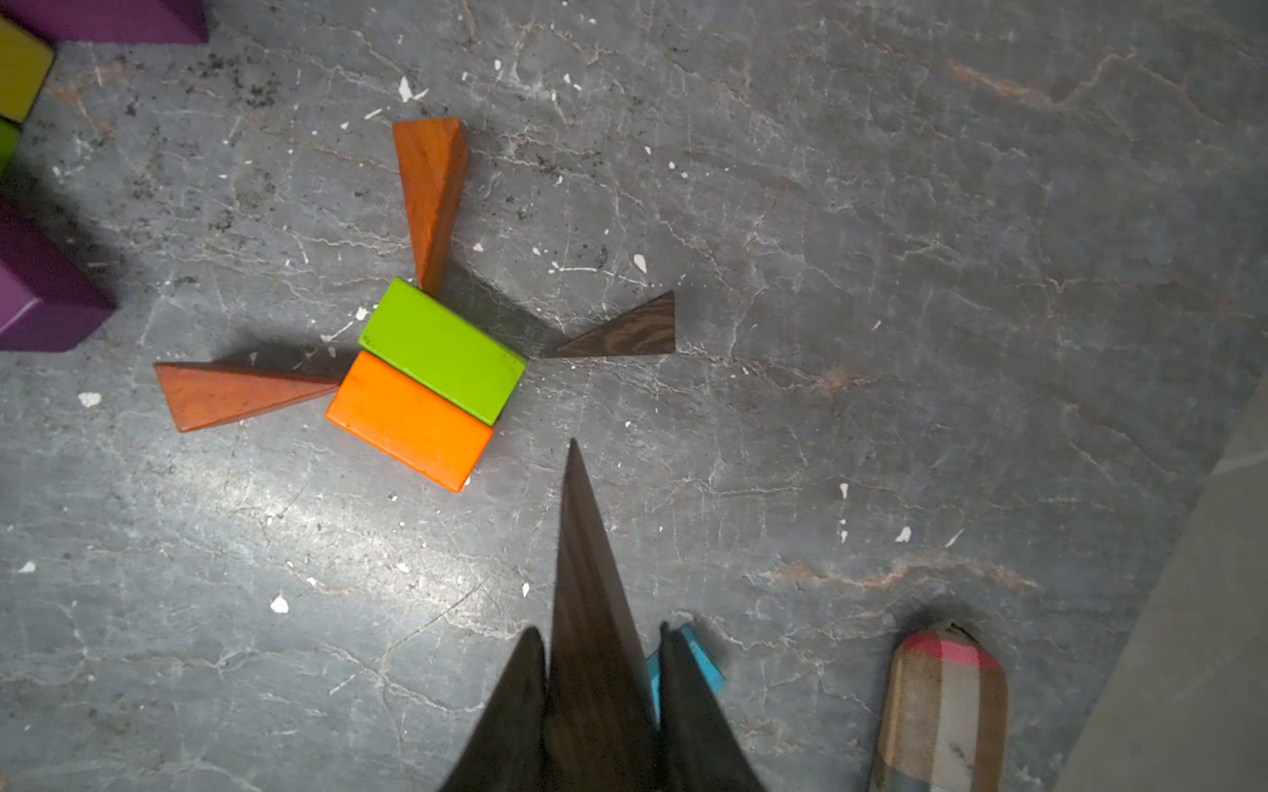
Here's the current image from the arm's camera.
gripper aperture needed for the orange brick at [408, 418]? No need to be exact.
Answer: 3 cm
